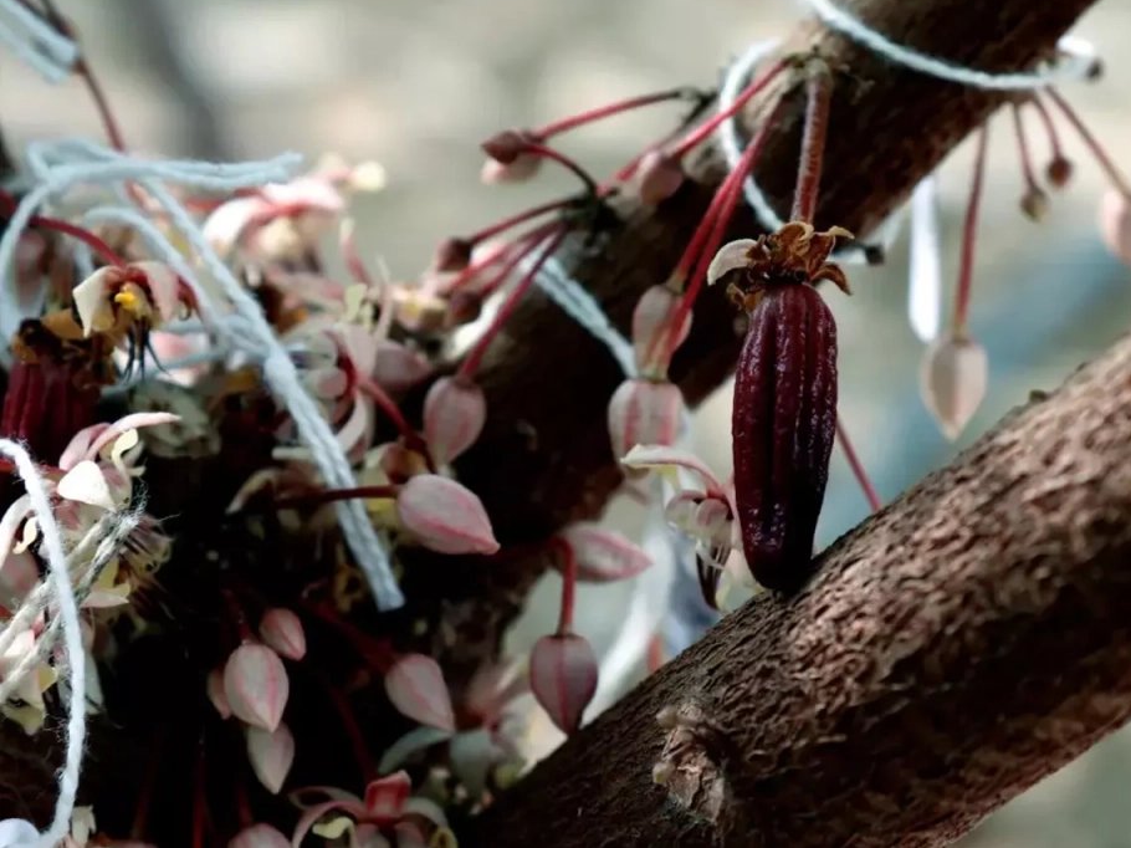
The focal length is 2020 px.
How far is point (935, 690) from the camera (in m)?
0.129
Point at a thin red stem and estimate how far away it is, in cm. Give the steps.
Location: (721, 223)
Edges: (666, 346), (777, 101)
Size in pixels = sqrt((777 - 666)^2 + (346 - 101)^2) = 269 px
Actual size ≈ 2.0 cm
Depth = focal length * actual size / size in pixels = 2020 * 2.0 / 269 = 15.0 cm
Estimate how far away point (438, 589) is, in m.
0.171
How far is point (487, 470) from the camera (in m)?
0.172
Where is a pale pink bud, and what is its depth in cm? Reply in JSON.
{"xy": [953, 382], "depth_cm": 18.1}
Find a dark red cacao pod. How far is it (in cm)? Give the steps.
Location: (784, 429)
Edges: (773, 587), (793, 282)
Size in pixels = sqrt((793 - 773)^2 + (587 - 282)^2) = 306 px
Actual size ≈ 2.0 cm
Depth = focal length * actual size / size in pixels = 2020 * 2.0 / 306 = 13.2 cm
